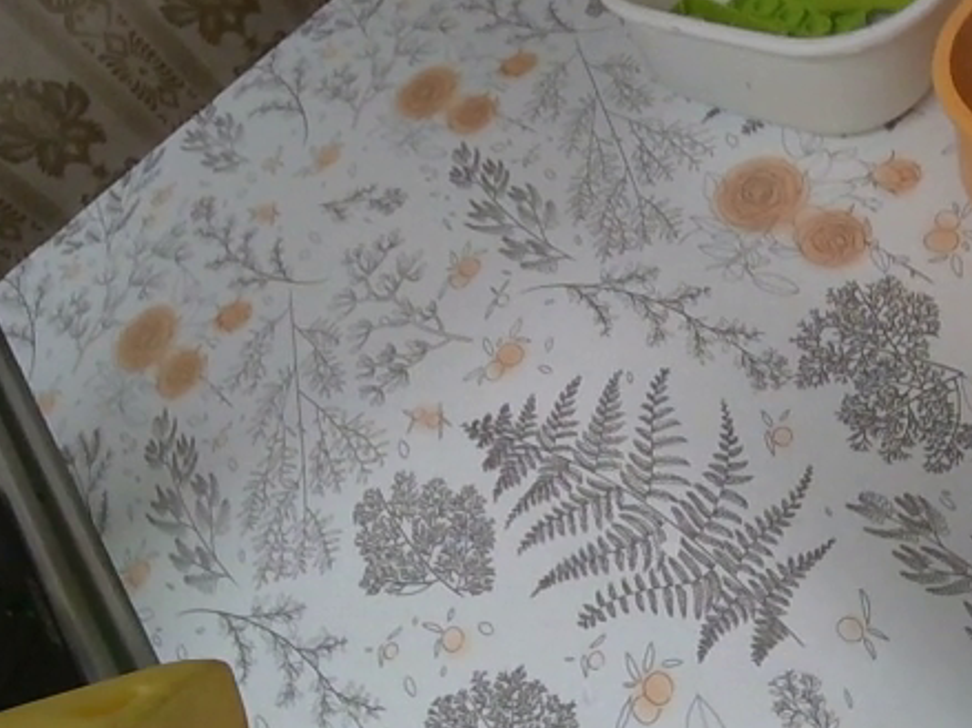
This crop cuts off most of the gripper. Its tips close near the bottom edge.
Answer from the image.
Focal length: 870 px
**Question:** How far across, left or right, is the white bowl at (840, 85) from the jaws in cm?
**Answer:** Just about 9.0 cm to the right.

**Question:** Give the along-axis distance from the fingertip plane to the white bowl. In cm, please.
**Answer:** 28.4 cm forward.

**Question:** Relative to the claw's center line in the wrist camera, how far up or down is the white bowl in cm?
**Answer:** The white bowl is 2.9 cm up.

